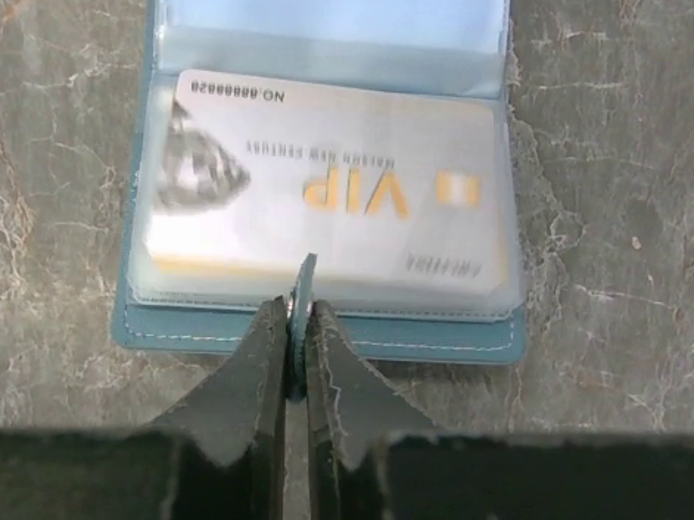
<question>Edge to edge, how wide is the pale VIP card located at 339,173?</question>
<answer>Roughly 2.0 in.</answer>
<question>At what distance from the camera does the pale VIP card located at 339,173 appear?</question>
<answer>6.5 in or so.</answer>
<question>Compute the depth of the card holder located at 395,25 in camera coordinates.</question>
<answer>The depth is 6.8 in.</answer>
